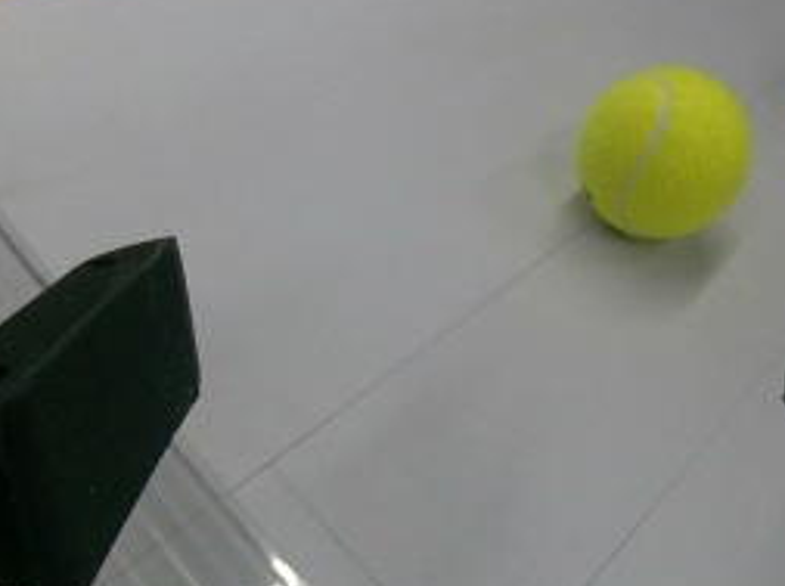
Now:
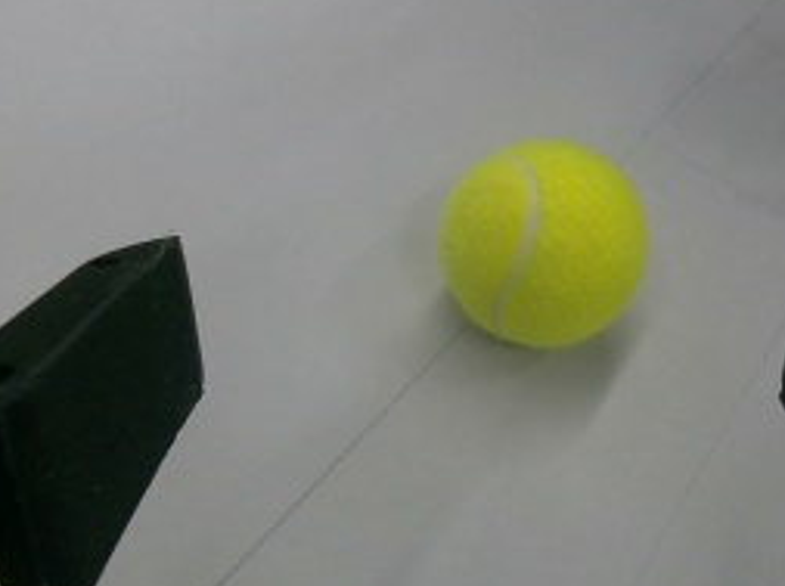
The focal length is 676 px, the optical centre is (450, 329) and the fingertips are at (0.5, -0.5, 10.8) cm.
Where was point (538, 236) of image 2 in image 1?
[667, 127]
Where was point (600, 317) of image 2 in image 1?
[709, 207]
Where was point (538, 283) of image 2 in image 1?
[664, 166]
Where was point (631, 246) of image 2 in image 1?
[741, 147]
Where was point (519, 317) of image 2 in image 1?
[644, 197]
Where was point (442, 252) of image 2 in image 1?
[582, 151]
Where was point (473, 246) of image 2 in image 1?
[612, 137]
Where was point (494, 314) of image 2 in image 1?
[622, 197]
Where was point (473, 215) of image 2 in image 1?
[613, 114]
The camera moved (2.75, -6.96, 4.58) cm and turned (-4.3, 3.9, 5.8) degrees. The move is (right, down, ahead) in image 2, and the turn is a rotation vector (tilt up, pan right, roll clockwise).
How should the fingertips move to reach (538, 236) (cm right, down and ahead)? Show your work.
Match in image 1: (667, 127)
Lens distortion: small
With the camera's turn undone = (667, 127) rotated by (4.3, -3.9, -5.8) degrees = (598, 56)
Parallax in y = 56 - 236 = -180 px
Pixels from centre = 56 - 329 = -273 px
Depth = (focal length * move down - pixels from centre * move ahead) / parallax = (676 * (-6.96) - (-273) * 4.58) / (-180) = (-4704.96 - (-1250.34)) / (-180) = -3454.62 / (-180) = 19.2 cm
Right of the camera = (x - centre x) * depth / focal length = (538 - 450) * 19.2 / 676 = 2.5 cm
Down from the camera = (y - centre y) * depth / focal length = (236 - 329) * 19.2 / 676 = -2.6 cm
From the fingertips = (right, down, depth) - fingertips = (2.5, -2.6, 19.2) - (0.5, -0.5, 10.8) = (2.0, -2.1, 8.4) cm
Would closing now pinch that exact spot? no
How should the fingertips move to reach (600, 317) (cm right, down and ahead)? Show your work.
Match in image 1: (709, 207)
Lens distortion: small
With the camera's turn undone = (709, 207) rotated by (4.3, -3.9, -5.8) degrees = (646, 134)
Parallax in y = 134 - 317 = -183 px
Pixels from centre = 134 - 329 = -195 px
Depth = (focal length * move down - pixels from centre * move ahead) / parallax = (676 * (-6.96) - (-195) * 4.58) / (-183) = (-4704.96 - (-893.1)) / (-183) = -3811.86 / (-183) = 20.8 cm
Right of the camera = (x - centre x) * depth / focal length = (600 - 450) * 20.8 / 676 = 4.6 cm
Down from the camera = (y - centre y) * depth / focal length = (317 - 329) * 20.8 / 676 = -0.4 cm
From the fingertips = (right, down, depth) - fingertips = (4.6, -0.4, 20.8) - (0.5, -0.5, 10.8) = (4.1, 0.1, 10.0) cm
Would closing now pinch that exact spot? no
